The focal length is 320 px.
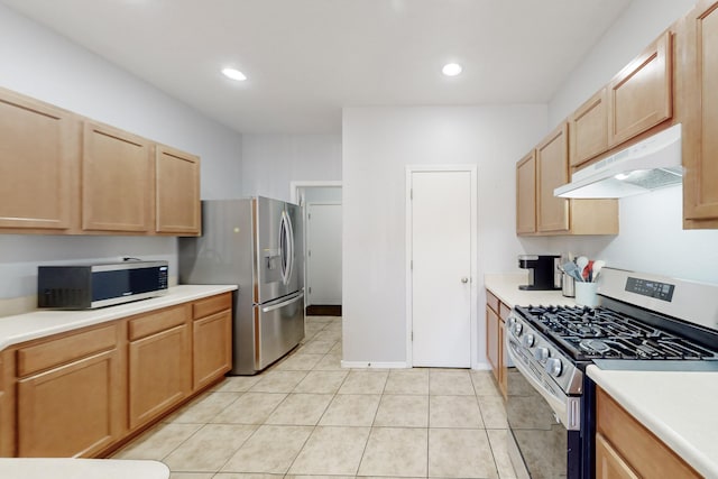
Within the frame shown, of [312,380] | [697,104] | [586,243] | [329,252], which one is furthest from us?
[329,252]

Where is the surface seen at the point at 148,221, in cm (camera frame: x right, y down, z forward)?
(-165, -14, 254)

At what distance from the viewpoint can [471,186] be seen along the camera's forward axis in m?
3.30

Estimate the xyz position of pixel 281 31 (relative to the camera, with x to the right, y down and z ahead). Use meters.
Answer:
(-0.53, -1.41, 2.20)

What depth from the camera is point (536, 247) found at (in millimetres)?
3246

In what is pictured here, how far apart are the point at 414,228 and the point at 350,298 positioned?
99cm

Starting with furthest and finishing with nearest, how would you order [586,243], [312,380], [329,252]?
[329,252] → [312,380] → [586,243]

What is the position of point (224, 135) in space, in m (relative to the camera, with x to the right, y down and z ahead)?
(-1.70, -1.32, 4.09)

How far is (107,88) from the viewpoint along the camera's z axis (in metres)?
2.56

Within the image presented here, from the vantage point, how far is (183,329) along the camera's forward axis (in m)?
2.53

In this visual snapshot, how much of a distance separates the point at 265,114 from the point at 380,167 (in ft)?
4.88

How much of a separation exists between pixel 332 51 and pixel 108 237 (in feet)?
7.37

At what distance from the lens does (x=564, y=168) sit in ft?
7.00

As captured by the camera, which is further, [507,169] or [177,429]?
[507,169]

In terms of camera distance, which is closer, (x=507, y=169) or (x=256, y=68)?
(x=256, y=68)

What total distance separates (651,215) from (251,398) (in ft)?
10.2

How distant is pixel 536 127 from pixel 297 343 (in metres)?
3.57

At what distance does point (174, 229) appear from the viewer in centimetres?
278

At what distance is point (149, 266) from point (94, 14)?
1.66 metres

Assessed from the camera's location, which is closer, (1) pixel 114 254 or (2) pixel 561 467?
(2) pixel 561 467

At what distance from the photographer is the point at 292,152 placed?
4391 millimetres

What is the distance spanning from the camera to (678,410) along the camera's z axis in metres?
0.84

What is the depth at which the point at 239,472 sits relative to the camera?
1878mm
